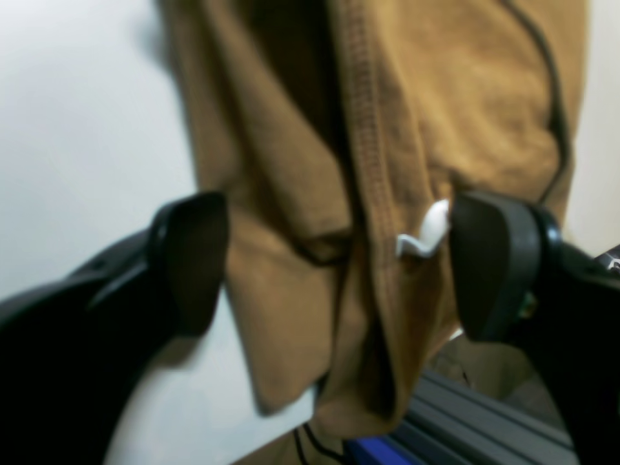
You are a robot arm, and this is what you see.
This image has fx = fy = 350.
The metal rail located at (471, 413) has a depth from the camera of 30.2 cm.
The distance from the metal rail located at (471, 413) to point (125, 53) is 35.3 cm.
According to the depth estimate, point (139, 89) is 11.8 cm from the camera.
